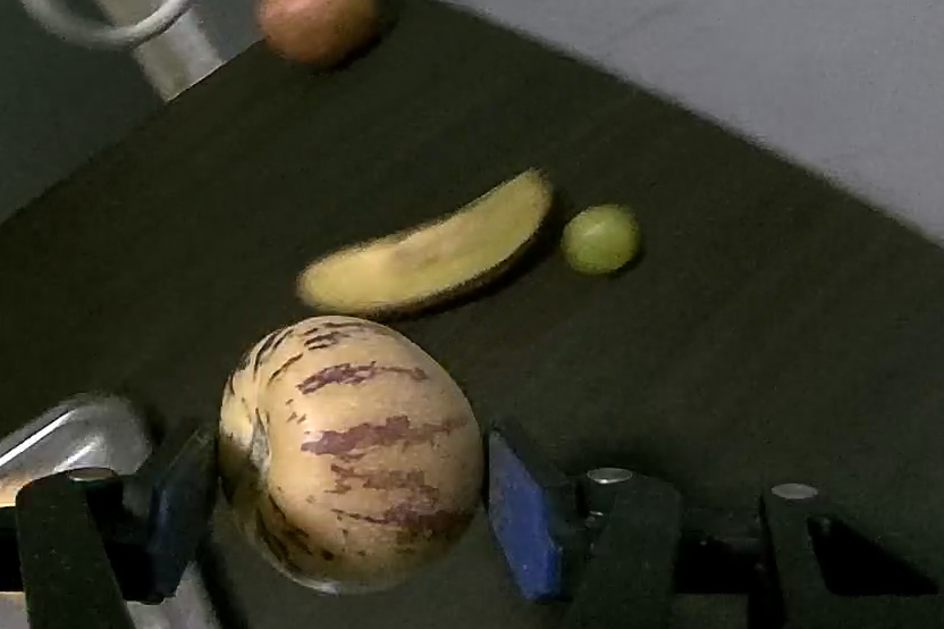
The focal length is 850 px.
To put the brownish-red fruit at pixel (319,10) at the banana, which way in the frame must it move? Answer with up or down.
down

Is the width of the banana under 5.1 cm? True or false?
true

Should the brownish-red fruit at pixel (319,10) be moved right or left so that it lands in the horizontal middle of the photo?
right

